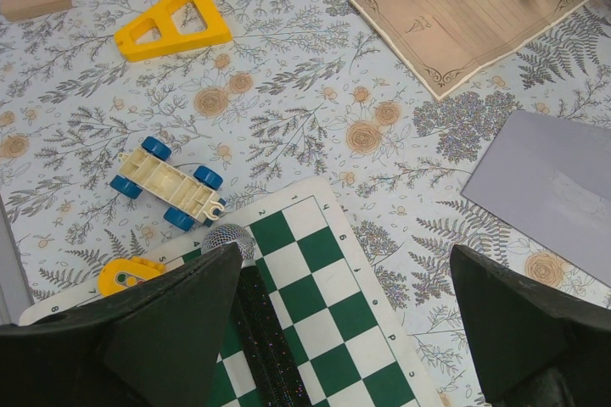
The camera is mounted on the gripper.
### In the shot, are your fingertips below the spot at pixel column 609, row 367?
No.

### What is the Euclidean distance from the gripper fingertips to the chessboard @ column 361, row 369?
23.7 cm in a straight line.

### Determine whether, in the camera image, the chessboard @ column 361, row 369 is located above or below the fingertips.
The chessboard @ column 361, row 369 appears below the fingertips in the camera image.

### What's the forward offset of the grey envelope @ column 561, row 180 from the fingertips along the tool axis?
I'd say 19.9 cm.

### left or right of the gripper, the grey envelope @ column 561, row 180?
Right, judging by the image.

